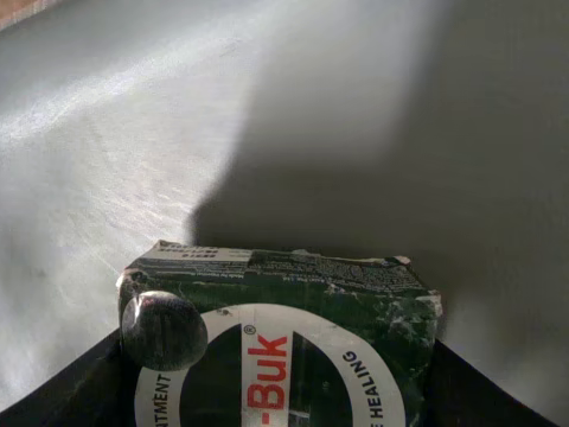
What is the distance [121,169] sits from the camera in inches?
4.32

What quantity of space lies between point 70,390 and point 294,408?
41 mm

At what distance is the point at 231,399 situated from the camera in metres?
0.074

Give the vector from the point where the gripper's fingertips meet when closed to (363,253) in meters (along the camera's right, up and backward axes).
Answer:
(0.030, 0.022, -0.018)

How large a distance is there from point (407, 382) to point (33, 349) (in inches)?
4.52

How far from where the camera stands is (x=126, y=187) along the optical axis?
0.363ft

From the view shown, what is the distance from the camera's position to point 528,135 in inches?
4.22

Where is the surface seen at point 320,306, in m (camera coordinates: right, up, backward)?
(0.006, -0.017, -0.071)

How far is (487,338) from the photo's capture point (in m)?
0.116

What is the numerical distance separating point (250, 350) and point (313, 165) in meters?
0.056

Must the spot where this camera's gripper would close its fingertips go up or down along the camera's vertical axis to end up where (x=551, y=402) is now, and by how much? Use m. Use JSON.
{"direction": "down", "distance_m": 0.022}

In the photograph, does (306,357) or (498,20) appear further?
(498,20)

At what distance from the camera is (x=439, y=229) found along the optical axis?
0.368 ft

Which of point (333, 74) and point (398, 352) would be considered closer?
point (398, 352)

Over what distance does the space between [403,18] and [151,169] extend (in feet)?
0.262

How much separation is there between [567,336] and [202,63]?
13.0 cm

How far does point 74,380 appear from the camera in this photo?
0.214ft

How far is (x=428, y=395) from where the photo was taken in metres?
0.075

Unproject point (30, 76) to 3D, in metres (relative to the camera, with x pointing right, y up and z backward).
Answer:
(-0.072, 0.039, -0.104)

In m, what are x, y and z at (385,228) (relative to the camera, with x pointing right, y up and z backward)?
(0.029, -0.004, -0.112)

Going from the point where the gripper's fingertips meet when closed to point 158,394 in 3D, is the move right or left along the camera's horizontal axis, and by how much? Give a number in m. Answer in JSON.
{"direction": "left", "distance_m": 0.018}

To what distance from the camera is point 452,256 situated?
11.3 cm

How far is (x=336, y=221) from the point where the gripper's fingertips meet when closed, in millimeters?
42

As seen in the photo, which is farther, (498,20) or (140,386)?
(498,20)

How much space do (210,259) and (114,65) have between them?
0.064m
